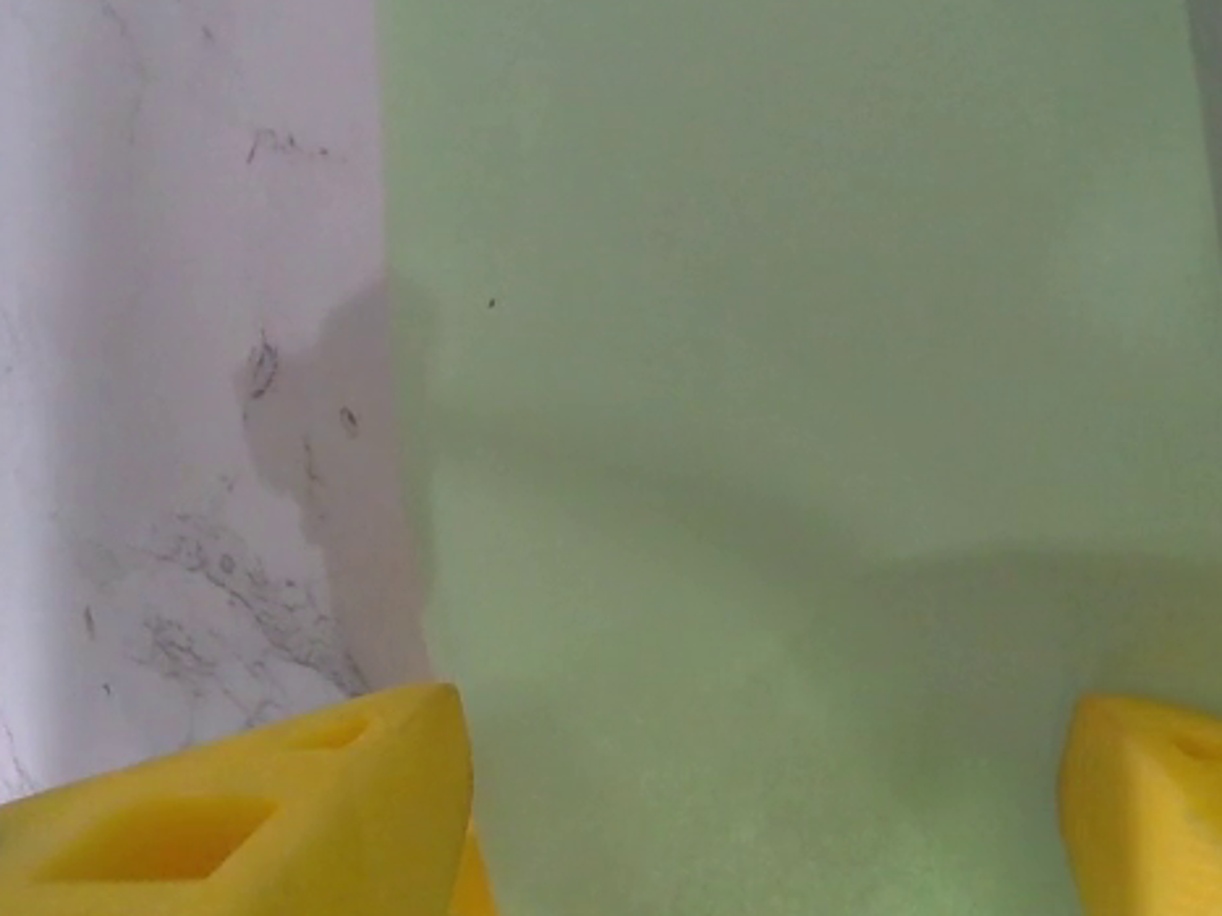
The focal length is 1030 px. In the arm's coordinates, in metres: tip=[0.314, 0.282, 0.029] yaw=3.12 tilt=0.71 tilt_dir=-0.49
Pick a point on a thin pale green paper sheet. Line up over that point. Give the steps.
Thin pale green paper sheet: pixel (828, 448)
Where the gripper would land: (868, 680)
Offset right in the image ≈ -0.005 m
Offset up in the image ≈ 0.024 m
Image right, in the arm's axes = (cos(yaw), sin(yaw)) = (cos(3.12), sin(3.12)) = (-1.000, 0.022)
Image up, in the arm's axes = (-sin(yaw), cos(yaw)) = (-0.022, -1.000)
Move = offset right × image right + offset up × image up = -0.005 × (-1.000, 0.022) + 0.024 × (-0.022, -1.000) = (0.004, -0.024) m
Goal = tip + move = (0.314, 0.282) + (0.004, -0.024) = (0.318, 0.258) m
Length of the move = √(0.004² + (-0.024)²) = 0.024 m
Lined up to begin with (within 0.02 m)? 0.024 ≥ 0.02, so no
